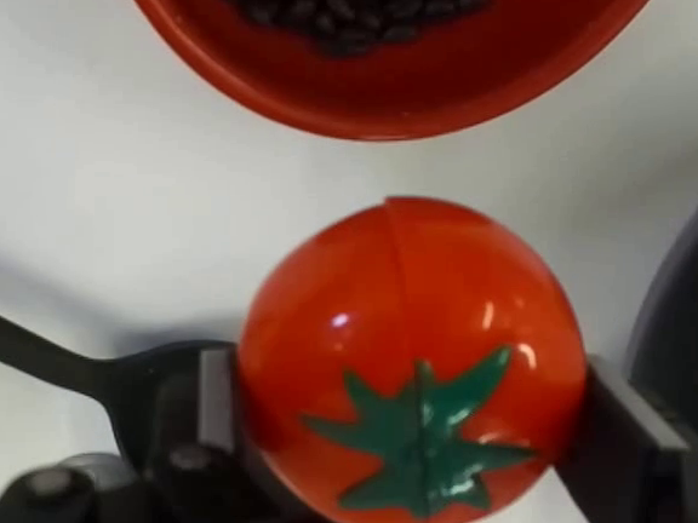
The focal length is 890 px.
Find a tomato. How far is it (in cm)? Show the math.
Pixel: (410, 355)
Endpoints: (279, 475), (543, 264)
Size in the image = sqrt((543 - 279)^2 + (475 - 264)^2) = 338 px
True size ≈ 5.8 cm
Depth = focal length * true size / size in the image = 890 * 5.8 / 338 = 15.3 cm
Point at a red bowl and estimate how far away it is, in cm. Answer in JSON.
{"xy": [410, 92], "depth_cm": 25.0}
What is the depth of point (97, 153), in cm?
28.9
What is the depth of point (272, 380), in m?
0.152
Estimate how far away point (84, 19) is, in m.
0.269
